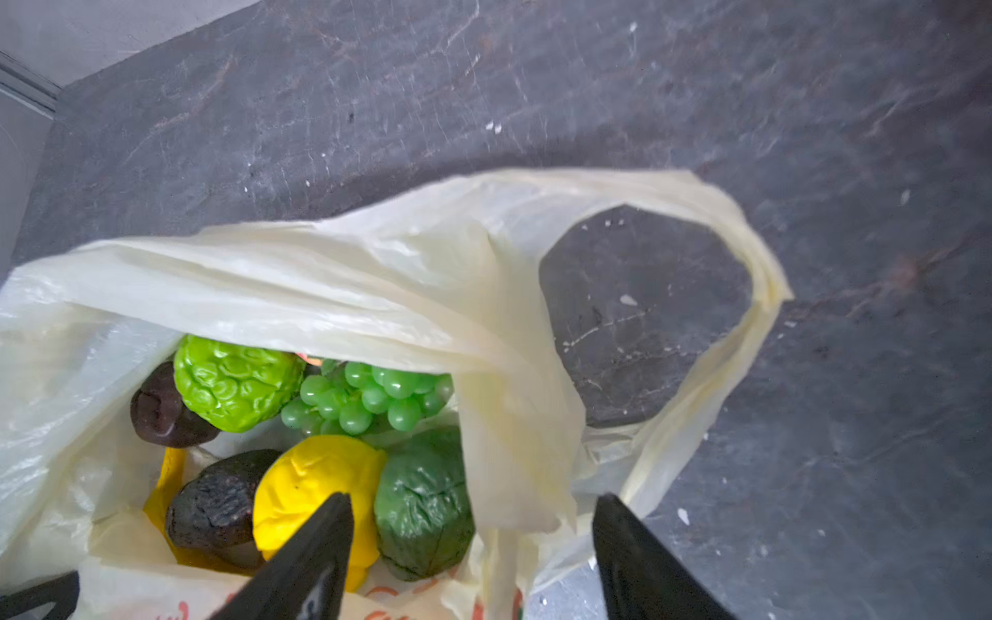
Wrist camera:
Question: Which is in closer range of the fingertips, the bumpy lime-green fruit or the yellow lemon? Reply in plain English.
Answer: It's the yellow lemon.

